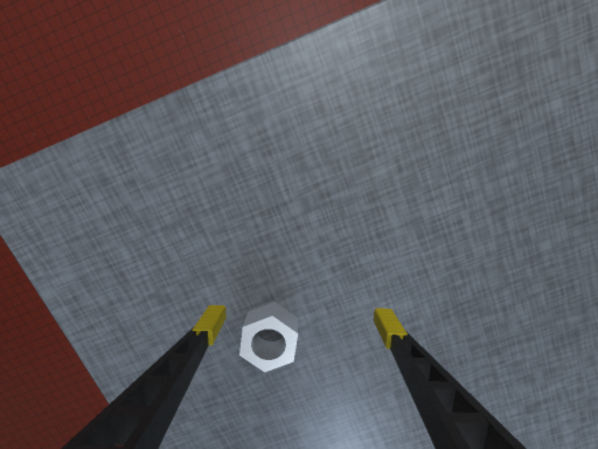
The real-world distance between the nut at (264, 349) and pixel (206, 295) is approximately 0.059 metres.
In this image, the depth of the nut at (264, 349) is roughly 0.189 metres.
When pixel (131, 159) and pixel (368, 418) are compared by camera distance, the farther is pixel (368, 418).
